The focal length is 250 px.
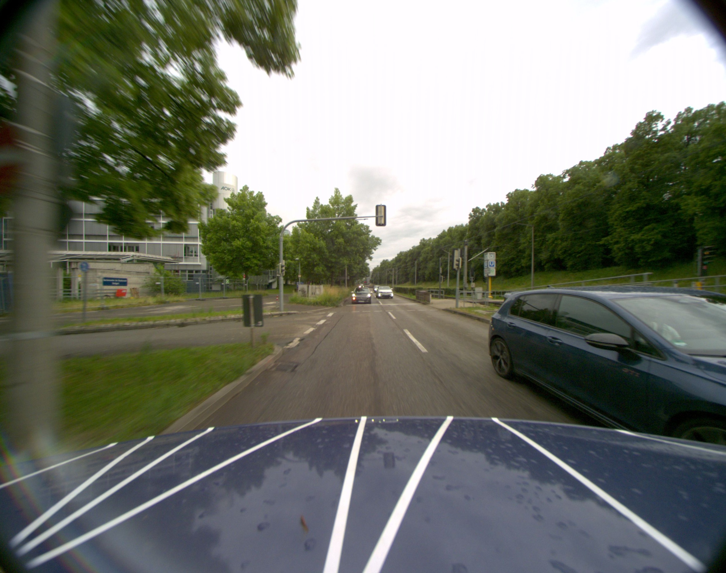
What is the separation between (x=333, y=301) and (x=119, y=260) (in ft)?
92.7

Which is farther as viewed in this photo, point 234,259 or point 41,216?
point 234,259

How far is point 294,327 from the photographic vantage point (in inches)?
418

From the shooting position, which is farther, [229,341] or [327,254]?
[327,254]

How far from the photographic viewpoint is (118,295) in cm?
2502

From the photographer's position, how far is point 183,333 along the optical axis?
31.6 ft

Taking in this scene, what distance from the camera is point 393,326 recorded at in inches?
410

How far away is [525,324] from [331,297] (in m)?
16.3

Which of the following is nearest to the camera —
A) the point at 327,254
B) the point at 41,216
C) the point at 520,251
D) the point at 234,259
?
the point at 41,216

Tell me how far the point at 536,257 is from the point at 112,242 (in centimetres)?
7206

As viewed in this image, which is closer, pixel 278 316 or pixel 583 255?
pixel 278 316

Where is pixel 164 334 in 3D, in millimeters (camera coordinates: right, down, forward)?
(-7534, 1694, 9614)

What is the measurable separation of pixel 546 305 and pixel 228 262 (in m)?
36.3

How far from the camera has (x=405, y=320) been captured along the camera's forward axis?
463 inches

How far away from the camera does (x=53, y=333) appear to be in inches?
365

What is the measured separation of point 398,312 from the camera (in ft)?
49.7

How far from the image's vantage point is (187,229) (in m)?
6.98

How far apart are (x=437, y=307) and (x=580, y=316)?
1472cm

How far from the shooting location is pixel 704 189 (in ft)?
77.7

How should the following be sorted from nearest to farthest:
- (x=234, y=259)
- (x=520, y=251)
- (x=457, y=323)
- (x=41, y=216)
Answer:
(x=41, y=216), (x=457, y=323), (x=234, y=259), (x=520, y=251)

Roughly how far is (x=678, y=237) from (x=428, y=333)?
34.6 m

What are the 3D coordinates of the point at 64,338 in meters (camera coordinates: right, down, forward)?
(-10.77, 1.78, 9.15)

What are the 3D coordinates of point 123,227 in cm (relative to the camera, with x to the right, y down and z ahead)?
(-474, -121, 502)
